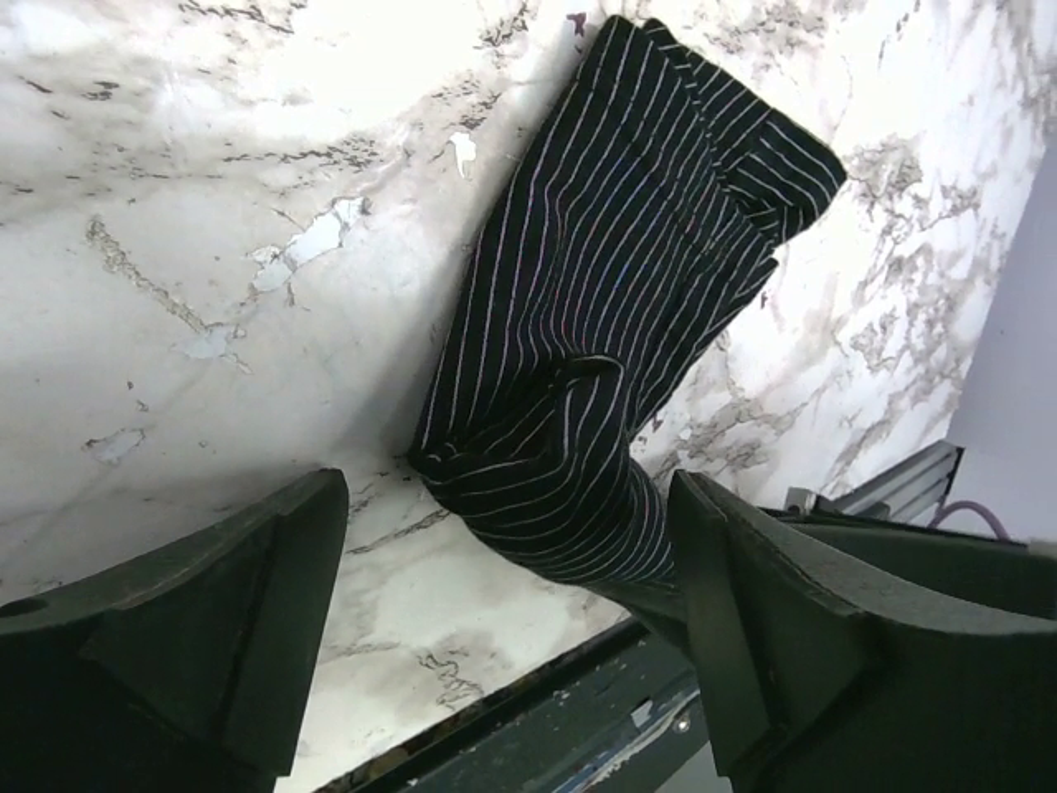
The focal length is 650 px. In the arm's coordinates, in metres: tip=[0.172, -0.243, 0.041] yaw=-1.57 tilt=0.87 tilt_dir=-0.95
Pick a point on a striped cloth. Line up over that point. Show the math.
Striped cloth: at (644, 213)
Spot straight below the gripper: (476, 470)
Gap right in the image ≈ 0.073 m
Gap up in the image ≈ 0.052 m
Image right, in the arm's axes = (cos(yaw), sin(yaw)) = (cos(-1.57), sin(-1.57)) = (0.001, -1.000)
Image up, in the arm's axes = (-sin(yaw), cos(yaw)) = (1.000, 0.001)
Move = gap right × image right + gap up × image up = 0.073 × (0.001, -1.000) + 0.052 × (1.000, 0.001) = (0.052, -0.073) m
Target = tip + move = (0.172, -0.243) + (0.052, -0.073) = (0.224, -0.316) m
Length of the move = √(0.052² + (-0.073)²) = 0.090 m
Lined up before moving (within 0.02 m)? 0.090 ≥ 0.02, so no
